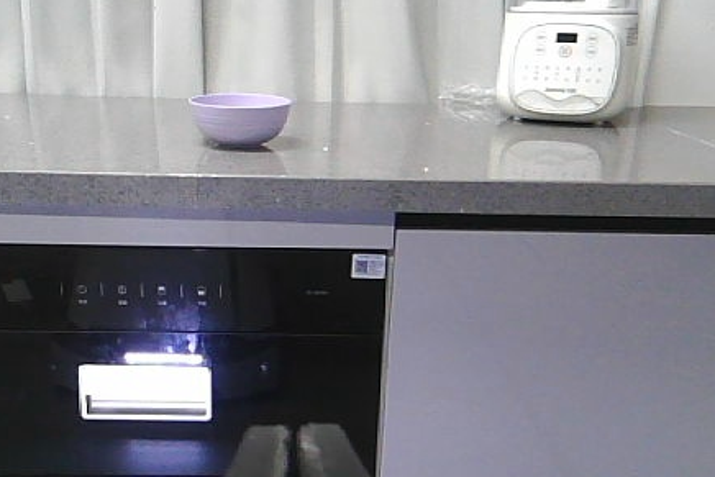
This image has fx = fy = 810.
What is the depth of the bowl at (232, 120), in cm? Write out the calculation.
Real size ~ 11.3 cm
Edges: (195, 120), (286, 120)
Size in pixels = 286 - 195 = 91 px
Depth = focal length * real size / size in pixels = 810 * 11.3 / 91 = 100.6 cm
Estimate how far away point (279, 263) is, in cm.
95.7
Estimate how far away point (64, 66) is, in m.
1.487
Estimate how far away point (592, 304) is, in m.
0.970
